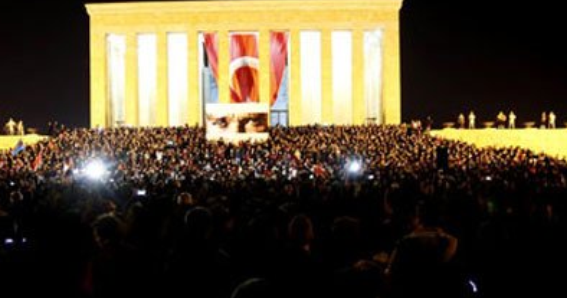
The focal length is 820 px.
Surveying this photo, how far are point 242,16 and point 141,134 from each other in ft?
64.9

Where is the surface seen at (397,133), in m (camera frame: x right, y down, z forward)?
(5.91, -0.81, 42.50)

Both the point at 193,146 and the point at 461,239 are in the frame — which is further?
the point at 193,146

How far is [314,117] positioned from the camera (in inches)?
2518

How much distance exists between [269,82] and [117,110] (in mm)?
13106

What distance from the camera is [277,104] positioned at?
63744 mm

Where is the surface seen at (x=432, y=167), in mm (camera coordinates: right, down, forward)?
(4457, 564, 24617)

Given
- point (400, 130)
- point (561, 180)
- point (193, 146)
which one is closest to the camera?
point (561, 180)

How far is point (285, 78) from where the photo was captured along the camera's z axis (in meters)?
63.5

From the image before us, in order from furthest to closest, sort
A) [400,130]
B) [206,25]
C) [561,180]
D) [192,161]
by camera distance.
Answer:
[206,25]
[400,130]
[192,161]
[561,180]

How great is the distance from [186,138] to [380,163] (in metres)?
14.4

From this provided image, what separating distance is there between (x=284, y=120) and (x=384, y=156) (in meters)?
31.6

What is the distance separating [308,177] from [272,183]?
10.0 feet

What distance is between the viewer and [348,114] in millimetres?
63229

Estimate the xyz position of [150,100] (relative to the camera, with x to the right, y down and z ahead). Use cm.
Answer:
(-1059, -389, 6473)

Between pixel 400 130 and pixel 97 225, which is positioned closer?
pixel 97 225

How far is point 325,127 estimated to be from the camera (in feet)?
143

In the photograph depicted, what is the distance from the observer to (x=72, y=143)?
39036 mm

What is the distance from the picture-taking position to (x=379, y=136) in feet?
131

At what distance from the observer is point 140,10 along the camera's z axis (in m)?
58.8

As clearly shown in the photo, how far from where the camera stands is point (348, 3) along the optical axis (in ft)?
193

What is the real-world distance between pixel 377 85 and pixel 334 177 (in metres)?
44.3

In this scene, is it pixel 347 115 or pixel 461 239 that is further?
pixel 347 115
